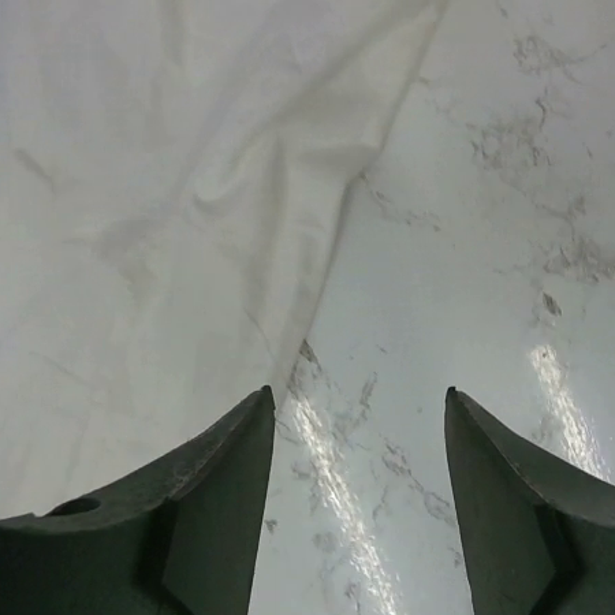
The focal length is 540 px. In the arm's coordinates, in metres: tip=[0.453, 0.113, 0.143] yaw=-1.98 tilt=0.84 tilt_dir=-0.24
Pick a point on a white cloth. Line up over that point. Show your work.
White cloth: at (190, 137)
Spot straight below the gripper: (405, 358)
Offset right in the picture ≈ -0.116 m
Offset up in the picture ≈ 0.120 m
Picture right, in the arm's axes = (cos(yaw), sin(yaw)) = (cos(-1.98), sin(-1.98)) = (-0.398, -0.917)
Picture up, in the arm's axes = (-sin(yaw), cos(yaw)) = (0.917, -0.398)
Move = offset right · picture right + offset up · picture up = -0.116 · (-0.398, -0.917) + 0.120 · (0.917, -0.398) = (0.156, 0.059) m
Goal = tip + move = (0.453, 0.113) + (0.156, 0.059) = (0.609, 0.172) m
Distance to move = √(0.156² + 0.059²) = 0.167 m
Already lined up (within 0.02 m)? 0.167 ≥ 0.02, so no
